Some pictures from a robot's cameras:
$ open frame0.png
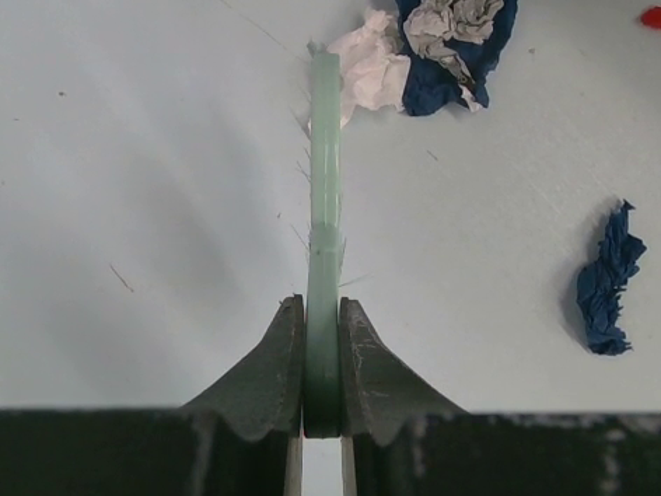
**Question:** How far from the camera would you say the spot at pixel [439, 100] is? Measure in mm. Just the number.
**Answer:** 380

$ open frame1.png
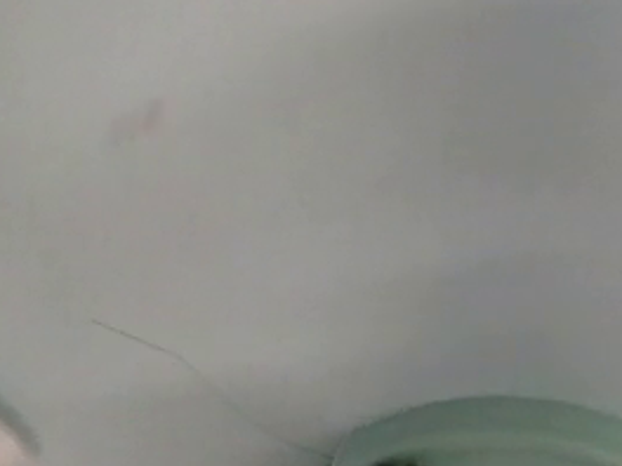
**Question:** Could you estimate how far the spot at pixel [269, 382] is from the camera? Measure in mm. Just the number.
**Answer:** 158

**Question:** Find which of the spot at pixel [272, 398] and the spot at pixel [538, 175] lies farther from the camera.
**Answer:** spot at pixel [272, 398]

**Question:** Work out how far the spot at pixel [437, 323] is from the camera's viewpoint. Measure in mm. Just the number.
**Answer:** 140

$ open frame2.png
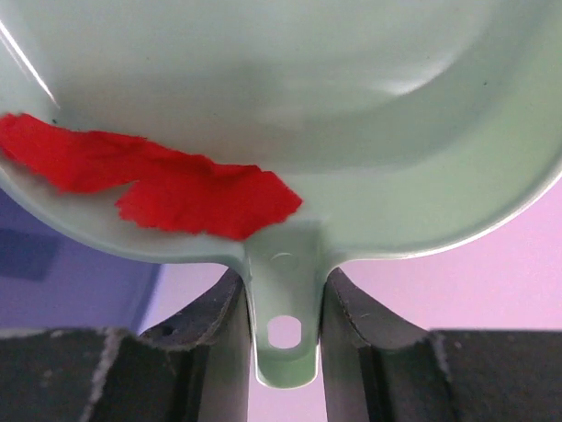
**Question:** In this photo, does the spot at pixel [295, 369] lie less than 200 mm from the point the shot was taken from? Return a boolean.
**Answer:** True

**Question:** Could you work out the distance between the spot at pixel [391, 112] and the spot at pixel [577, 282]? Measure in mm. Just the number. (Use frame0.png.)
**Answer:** 176

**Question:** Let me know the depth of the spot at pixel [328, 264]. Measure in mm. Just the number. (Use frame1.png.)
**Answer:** 141

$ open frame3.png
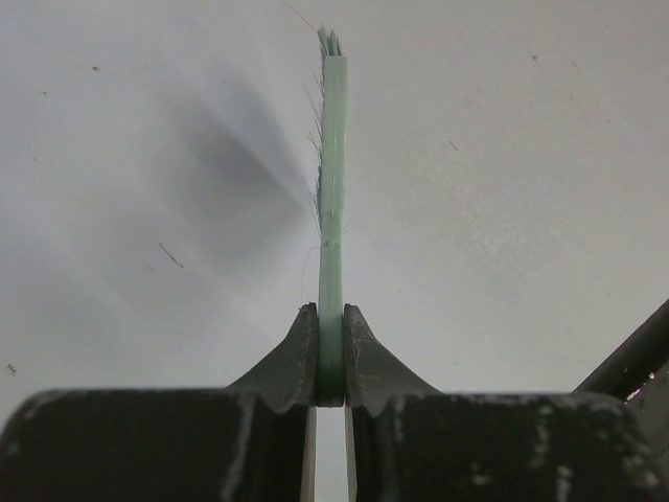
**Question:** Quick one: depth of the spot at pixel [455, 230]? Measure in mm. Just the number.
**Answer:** 336

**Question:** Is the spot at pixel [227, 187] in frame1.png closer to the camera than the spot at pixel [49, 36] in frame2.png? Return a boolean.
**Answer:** False

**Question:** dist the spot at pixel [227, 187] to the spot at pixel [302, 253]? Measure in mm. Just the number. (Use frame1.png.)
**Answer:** 15

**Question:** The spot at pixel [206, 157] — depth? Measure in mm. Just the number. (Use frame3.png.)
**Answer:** 304

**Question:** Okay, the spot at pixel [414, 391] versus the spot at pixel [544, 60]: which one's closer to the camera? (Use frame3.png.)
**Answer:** spot at pixel [414, 391]

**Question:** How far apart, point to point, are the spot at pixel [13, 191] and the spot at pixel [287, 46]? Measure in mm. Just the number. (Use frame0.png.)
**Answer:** 228

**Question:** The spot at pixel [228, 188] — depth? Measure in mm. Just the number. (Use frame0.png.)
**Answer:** 392

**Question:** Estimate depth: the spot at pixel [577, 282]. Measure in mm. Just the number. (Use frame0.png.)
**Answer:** 377

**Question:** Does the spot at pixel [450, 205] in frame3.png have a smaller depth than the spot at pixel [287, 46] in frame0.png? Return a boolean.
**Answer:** True

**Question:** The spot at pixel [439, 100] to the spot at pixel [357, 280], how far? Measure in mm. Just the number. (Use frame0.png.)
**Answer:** 139

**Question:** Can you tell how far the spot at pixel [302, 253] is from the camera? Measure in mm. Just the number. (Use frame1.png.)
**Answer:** 142

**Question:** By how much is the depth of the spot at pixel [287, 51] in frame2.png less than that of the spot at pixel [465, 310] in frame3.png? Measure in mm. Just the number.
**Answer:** 243

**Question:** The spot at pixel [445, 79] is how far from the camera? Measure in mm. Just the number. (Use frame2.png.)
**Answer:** 101

